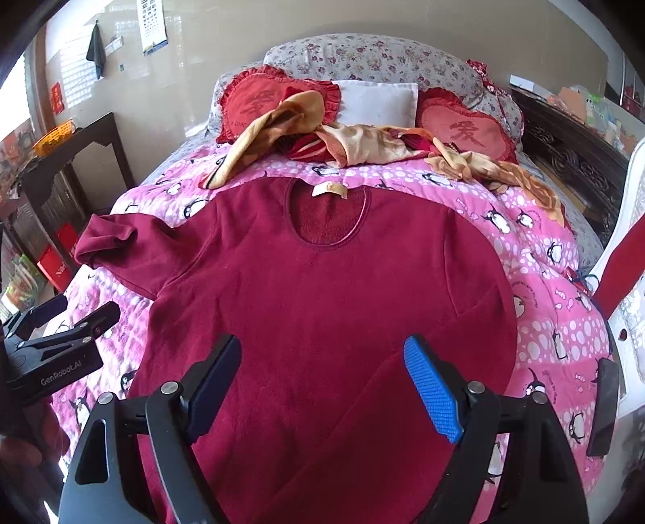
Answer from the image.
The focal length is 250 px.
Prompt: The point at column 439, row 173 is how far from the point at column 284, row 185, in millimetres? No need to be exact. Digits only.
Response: 277

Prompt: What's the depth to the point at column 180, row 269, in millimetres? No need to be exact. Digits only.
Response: 280

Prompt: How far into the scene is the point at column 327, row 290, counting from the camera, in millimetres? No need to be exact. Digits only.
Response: 268

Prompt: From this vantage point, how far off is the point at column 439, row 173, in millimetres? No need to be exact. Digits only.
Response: 389

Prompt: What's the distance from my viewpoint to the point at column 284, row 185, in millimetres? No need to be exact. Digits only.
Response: 320

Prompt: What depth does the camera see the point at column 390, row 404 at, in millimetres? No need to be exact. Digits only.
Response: 187

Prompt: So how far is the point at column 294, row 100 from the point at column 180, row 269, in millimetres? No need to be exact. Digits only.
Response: 332

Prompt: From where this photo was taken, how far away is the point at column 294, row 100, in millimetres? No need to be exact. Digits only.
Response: 356

